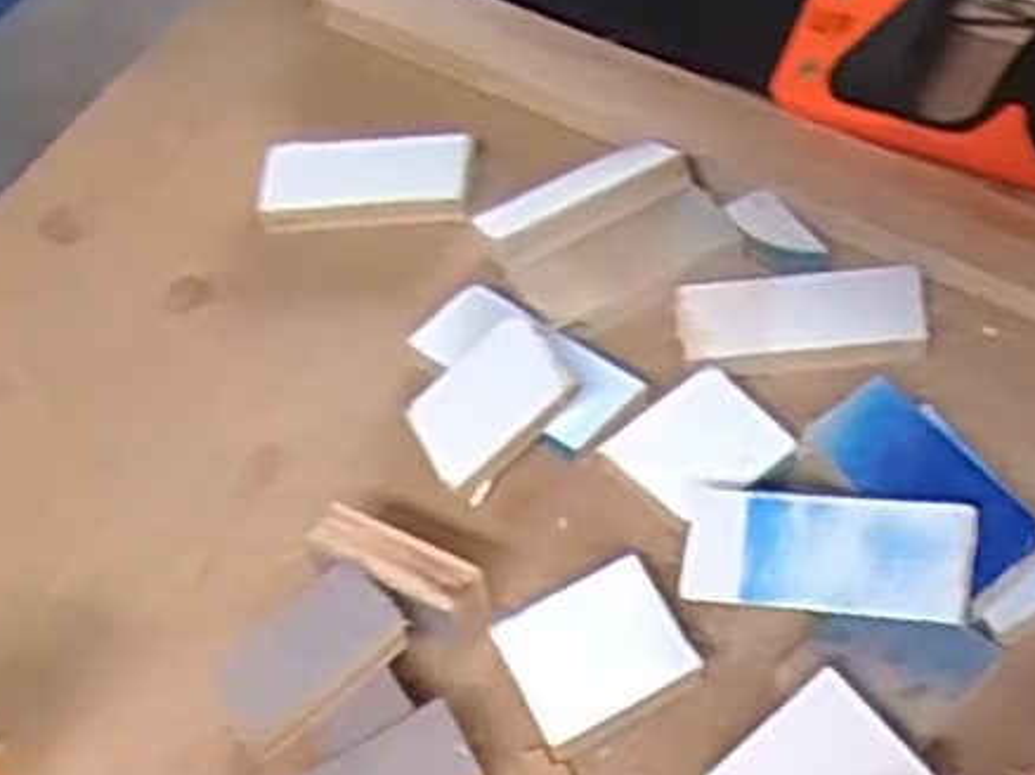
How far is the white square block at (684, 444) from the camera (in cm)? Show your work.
Edges: (644, 493), (757, 402)
Actual size ≈ 5.2 cm
Size in the image = √((757 - 644)² + (493 - 402)²) = 145 px
Focal length ≈ 1460 px
Depth = focal length × actual size / size in the image = 1460 × 5.2 / 145 = 52.4 cm
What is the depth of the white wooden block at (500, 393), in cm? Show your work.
Edges: (427, 459), (552, 347)
Actual size ≈ 6.1 cm
Size in the image = √((552 - 427)² + (459 - 347)²) = 168 px
Depth = focal length × actual size / size in the image = 1460 × 6.1 / 168 = 53.0 cm
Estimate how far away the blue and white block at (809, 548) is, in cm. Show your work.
Edges: (685, 542), (974, 567)
Actual size ≈ 9.6 cm
Size in the image = √((974 - 685)² + (567 - 542)²) = 290 px
Depth = focal length × actual size / size in the image = 1460 × 9.6 / 290 = 48.3 cm
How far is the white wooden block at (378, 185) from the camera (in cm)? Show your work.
Edges: (257, 188), (471, 176)
Actual size ≈ 9.0 cm
Size in the image = √((471 - 257)² + (188 - 176)²) = 214 px
Depth = focal length × actual size / size in the image = 1460 × 9.0 / 214 = 61.4 cm
